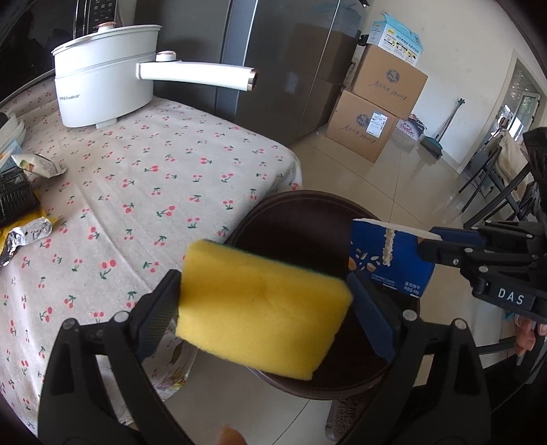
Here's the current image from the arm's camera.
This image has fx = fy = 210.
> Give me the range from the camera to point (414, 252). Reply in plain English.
Close to 0.142 m.
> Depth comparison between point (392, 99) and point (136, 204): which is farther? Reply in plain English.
Probably point (392, 99).
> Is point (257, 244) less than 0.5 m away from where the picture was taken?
Yes
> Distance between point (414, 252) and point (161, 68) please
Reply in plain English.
It comes to 0.407 m.
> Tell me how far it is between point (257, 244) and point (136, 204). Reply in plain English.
Just about 0.157 m.
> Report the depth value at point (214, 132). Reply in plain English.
Estimated at 0.294 m.
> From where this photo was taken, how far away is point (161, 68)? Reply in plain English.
I'd say 0.246 m.
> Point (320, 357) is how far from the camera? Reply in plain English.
0.086 m or so.
